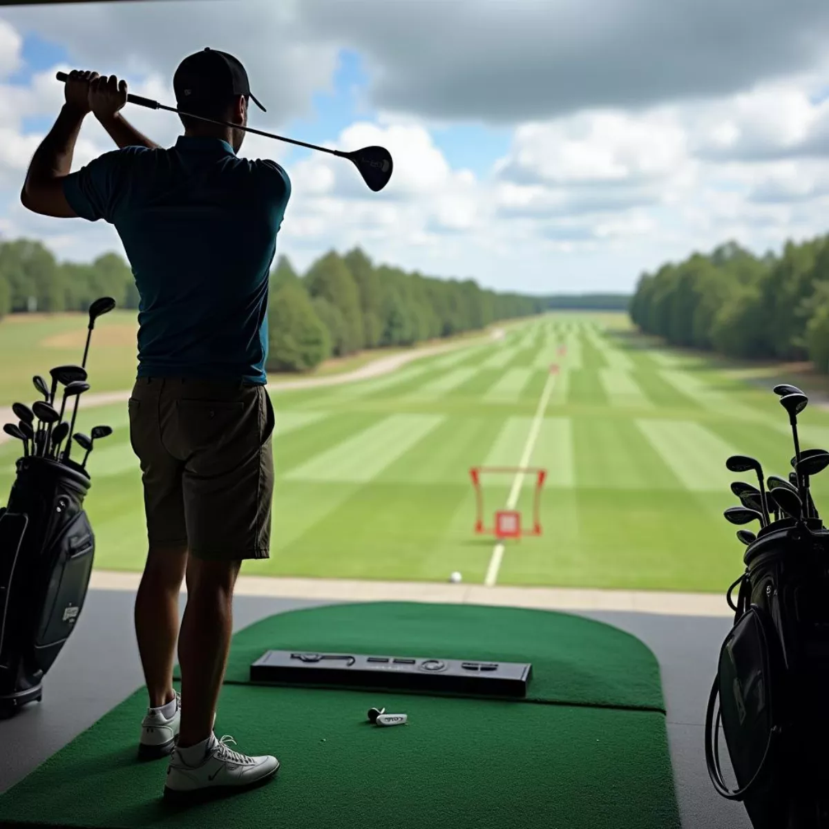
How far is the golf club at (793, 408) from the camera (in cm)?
176.8
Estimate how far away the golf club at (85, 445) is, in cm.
245.9
